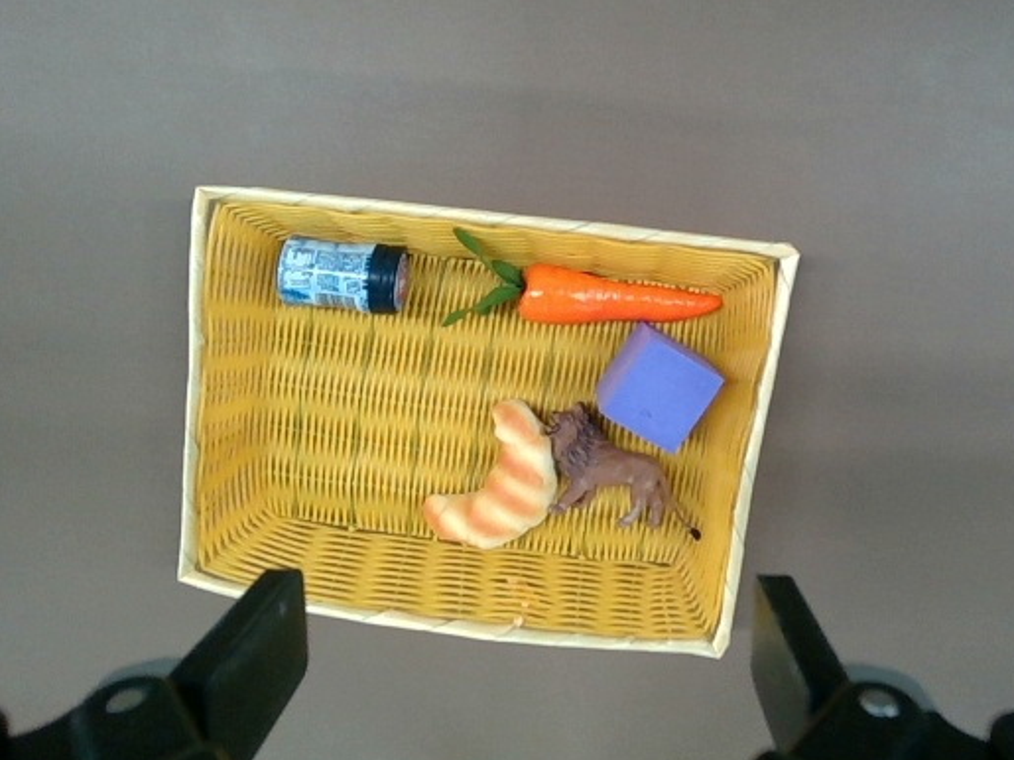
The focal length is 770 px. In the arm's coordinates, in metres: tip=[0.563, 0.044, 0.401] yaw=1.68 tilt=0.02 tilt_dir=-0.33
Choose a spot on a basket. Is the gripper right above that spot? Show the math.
Basket: at (331, 418)
Where the gripper would land: (572, 324)
Gap right in the picture ≈ -0.181 m
Gap up in the picture ≈ -0.071 m
Picture right, in the arm's axes = (cos(yaw), sin(yaw)) = (cos(1.68), sin(1.68)) = (-0.109, 0.994)
Picture up, in the arm's axes = (-sin(yaw), cos(yaw)) = (-0.994, -0.109)
Move = gap right * picture right + gap up * picture up = -0.181 * (-0.109, 0.994) + (-0.071) * (-0.994, -0.109) = (0.090, -0.172) m
Target = tip + move = (0.563, 0.044) + (0.090, -0.172) = (0.653, -0.128) m
Length of the move = sqrt(0.090^2 + (-0.172)^2) = 0.194 m
Lined up (within 0.02 m)? 0.194 >= 0.02, so no
